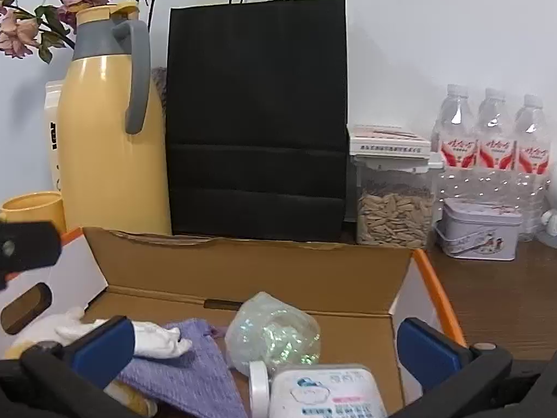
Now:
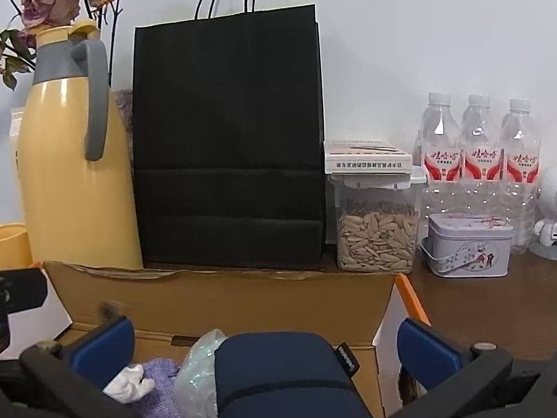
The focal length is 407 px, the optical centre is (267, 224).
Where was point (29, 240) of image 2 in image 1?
[64, 207]
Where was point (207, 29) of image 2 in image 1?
[240, 14]
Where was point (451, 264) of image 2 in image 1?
[462, 245]
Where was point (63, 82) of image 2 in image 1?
[103, 59]
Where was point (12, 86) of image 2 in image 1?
[47, 60]
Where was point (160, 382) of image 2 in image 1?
[197, 340]
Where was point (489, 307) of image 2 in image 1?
[496, 287]
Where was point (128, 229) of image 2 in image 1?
[161, 199]
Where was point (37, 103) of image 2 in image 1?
[77, 77]
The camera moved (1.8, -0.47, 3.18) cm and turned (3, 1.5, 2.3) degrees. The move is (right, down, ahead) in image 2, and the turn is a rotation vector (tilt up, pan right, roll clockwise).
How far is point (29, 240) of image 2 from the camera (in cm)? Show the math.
Same point in image 1: (64, 207)
Lens distortion: too large to triangulate
Estimated depth ~ 43.1 cm
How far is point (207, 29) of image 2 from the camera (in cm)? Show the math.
Same point in image 1: (240, 14)
Lens distortion: too large to triangulate
Estimated depth ~ 47.6 cm
